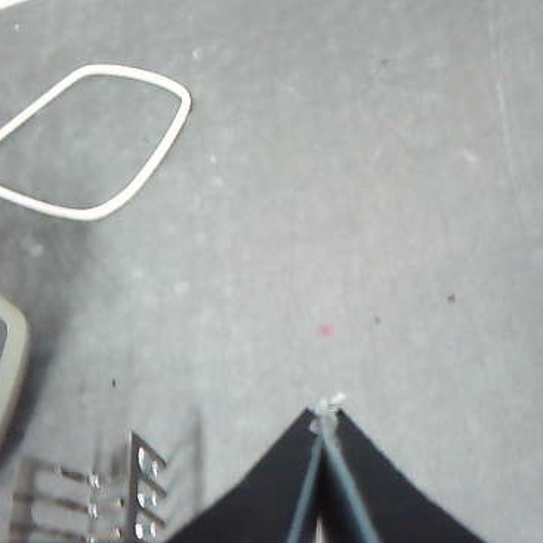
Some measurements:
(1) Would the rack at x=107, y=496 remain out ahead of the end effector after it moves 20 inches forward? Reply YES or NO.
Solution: NO
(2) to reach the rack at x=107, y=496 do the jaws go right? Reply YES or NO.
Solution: NO
